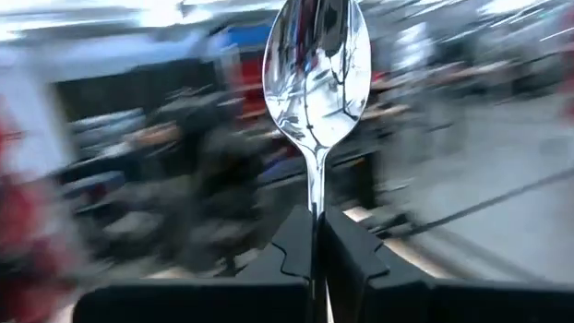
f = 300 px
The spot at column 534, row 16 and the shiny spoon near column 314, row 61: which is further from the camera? spot at column 534, row 16
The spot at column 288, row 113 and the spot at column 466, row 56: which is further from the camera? spot at column 466, row 56
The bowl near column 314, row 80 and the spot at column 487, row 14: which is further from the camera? spot at column 487, row 14
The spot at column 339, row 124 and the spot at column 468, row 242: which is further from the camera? spot at column 468, row 242
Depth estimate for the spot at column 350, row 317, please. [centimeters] 6.7
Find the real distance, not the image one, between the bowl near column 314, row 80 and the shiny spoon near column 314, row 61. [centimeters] 0.7
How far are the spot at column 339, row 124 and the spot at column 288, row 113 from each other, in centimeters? 1.9
